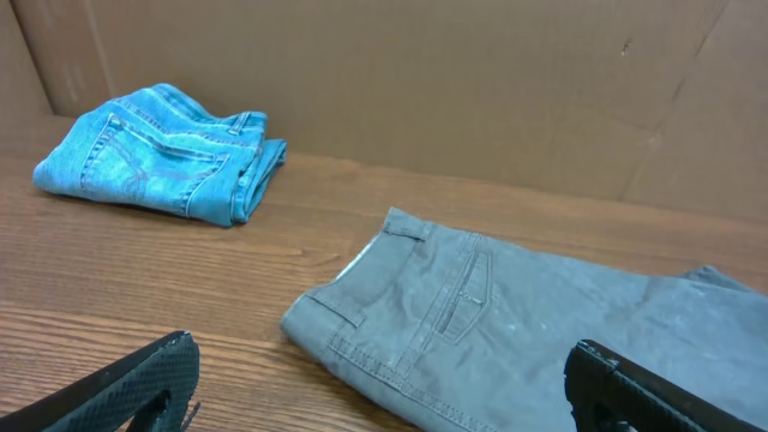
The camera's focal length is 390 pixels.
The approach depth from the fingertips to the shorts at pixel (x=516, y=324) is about 192 millimeters.
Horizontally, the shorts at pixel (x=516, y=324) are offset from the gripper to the right.
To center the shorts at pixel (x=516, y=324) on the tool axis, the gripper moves 114 millimeters to the right and 161 millimeters down.
